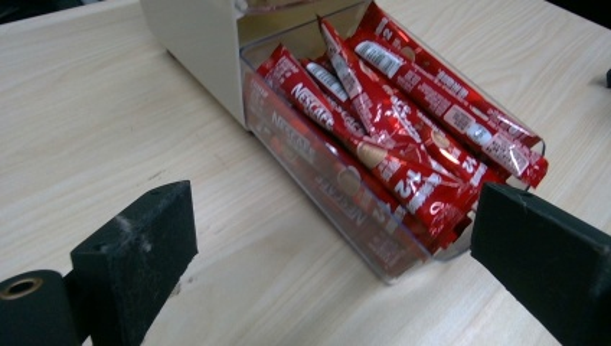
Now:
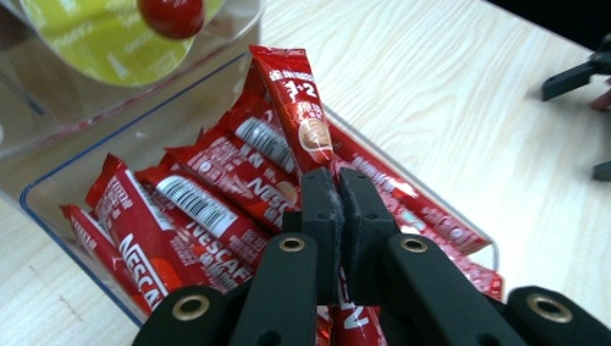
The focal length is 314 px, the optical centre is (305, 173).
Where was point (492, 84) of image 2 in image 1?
[557, 70]
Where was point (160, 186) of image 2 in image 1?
[308, 67]
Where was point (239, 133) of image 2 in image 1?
[357, 50]
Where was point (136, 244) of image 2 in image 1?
[305, 87]
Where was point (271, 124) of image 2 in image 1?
[381, 45]
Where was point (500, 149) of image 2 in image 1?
[559, 118]
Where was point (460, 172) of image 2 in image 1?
hidden
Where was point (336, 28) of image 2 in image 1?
[418, 16]
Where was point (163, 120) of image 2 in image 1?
[310, 33]
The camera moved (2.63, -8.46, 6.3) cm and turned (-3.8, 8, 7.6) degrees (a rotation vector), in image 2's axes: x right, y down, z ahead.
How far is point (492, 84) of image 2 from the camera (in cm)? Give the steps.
Same point in image 1: (557, 70)
Lens distortion: small
With the camera's turn undone = (557, 70) rotated by (3.8, -8, -7.6) degrees = (482, 29)
Parallax in y = 29 - 84 = -55 px
Pixels from centre = 29 - 173 = -144 px
Depth = (focal length × move down - pixels from centre × move ahead) / parallax = (314 × (-8.46) - (-144) × 6.3) / (-55) = (-2656.44 - (-907.2)) / (-55) = -1749.24 / (-55) = 31.8 cm
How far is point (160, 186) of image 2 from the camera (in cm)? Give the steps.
Same point in image 1: (308, 67)
Lens distortion: small
With the camera's turn undone = (308, 67) rotated by (3.8, -8, -7.6) degrees = (247, 45)
Parallax in y = 45 - 186 = -141 px
Pixels from centre = 45 - 173 = -128 px
Depth = (focal length × move down - pixels from centre × move ahead) / parallax = (314 × (-8.46) - (-128) × 6.3) / (-141) = (-2656.44 - (-806.4)) / (-141) = -1850.04 / (-141) = 13.1 cm
